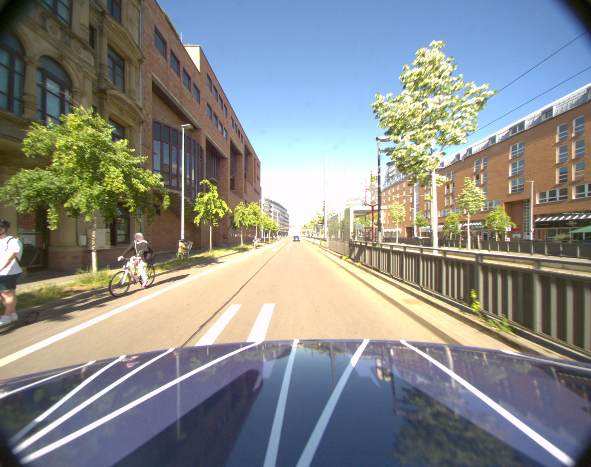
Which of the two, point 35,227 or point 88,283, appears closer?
point 88,283

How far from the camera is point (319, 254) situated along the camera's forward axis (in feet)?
57.5

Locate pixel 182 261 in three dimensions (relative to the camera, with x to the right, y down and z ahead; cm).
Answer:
(-693, 154, 1257)

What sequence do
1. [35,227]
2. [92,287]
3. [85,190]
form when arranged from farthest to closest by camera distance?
1. [35,227]
2. [92,287]
3. [85,190]

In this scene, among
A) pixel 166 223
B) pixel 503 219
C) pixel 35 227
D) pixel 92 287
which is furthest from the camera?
pixel 503 219

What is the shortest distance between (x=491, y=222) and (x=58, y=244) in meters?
42.7

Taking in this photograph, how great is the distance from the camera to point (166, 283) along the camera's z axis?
801 centimetres

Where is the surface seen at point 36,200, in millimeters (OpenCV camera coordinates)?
(-7395, -993, 5895)

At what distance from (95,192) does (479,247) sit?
22.6 m

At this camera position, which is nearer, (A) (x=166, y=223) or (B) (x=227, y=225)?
(A) (x=166, y=223)

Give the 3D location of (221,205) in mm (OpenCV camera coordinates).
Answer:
(-6124, -2480, 16934)

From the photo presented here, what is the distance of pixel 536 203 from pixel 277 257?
39.1m

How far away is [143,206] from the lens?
8727 millimetres

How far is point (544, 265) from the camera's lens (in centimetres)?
962

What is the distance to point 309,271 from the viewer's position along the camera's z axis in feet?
31.6

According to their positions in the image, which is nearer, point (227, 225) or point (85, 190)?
point (85, 190)

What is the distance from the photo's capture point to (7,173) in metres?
6.95

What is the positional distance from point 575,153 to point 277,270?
43134 millimetres

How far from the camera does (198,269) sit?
1105cm

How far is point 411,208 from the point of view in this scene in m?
52.1

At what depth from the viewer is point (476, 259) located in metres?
13.3

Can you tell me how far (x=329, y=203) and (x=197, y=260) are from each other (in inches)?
546

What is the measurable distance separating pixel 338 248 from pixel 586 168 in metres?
34.6
